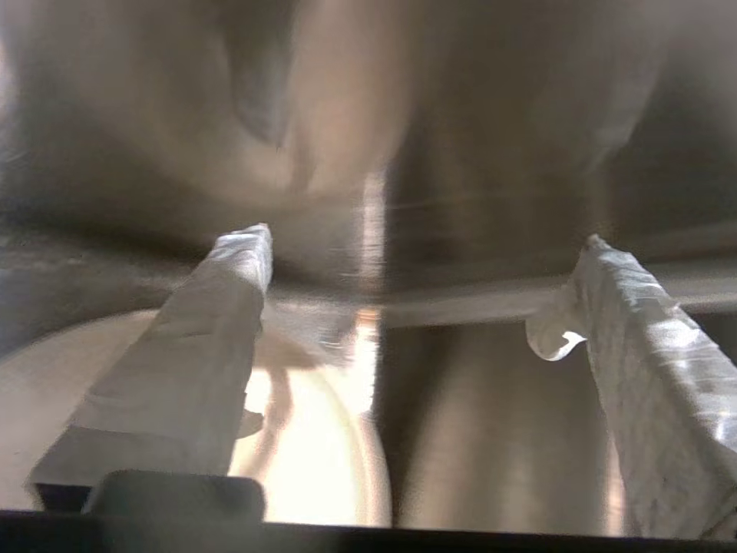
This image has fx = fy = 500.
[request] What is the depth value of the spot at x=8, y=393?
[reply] Approximately 17.2 centimetres.
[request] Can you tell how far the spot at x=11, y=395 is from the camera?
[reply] Approximately 17.2 centimetres.
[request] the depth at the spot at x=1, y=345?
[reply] Approximately 17.7 centimetres.
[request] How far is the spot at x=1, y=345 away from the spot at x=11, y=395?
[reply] Approximately 1.9 centimetres.
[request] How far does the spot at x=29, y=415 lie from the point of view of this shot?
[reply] Approximately 17.5 centimetres.
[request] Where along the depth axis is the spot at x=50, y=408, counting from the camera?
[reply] Approximately 18.1 centimetres.
